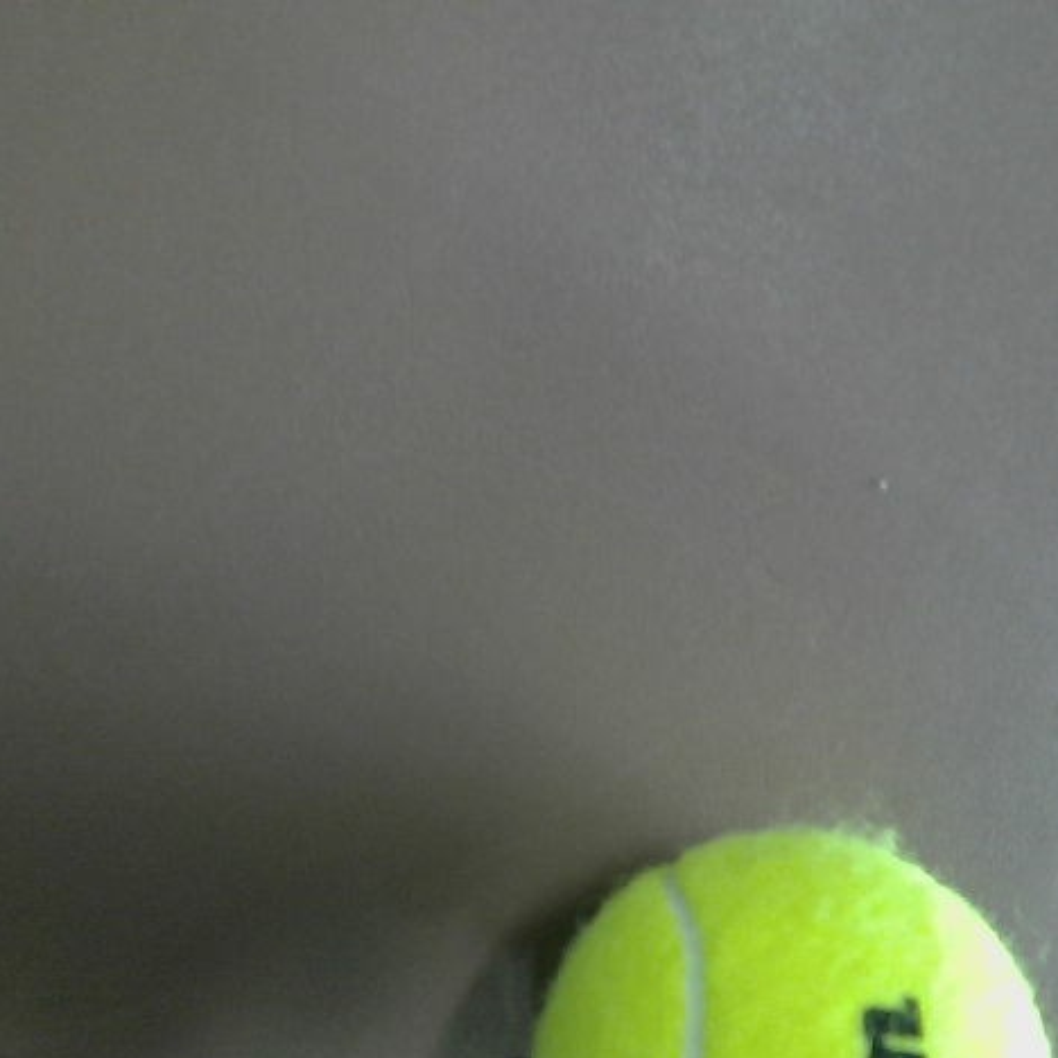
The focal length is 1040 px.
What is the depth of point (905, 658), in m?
0.17
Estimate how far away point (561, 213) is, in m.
0.15
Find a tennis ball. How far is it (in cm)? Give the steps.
Location: (787, 955)
Edges: (566, 957), (1011, 957)
Apparent size = 1011 - 566 = 445 px
Real size ~ 5.8 cm
Distance = focal length * real size / apparent size = 1040 * 5.8 / 445 = 13.6 cm
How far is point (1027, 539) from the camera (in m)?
0.17
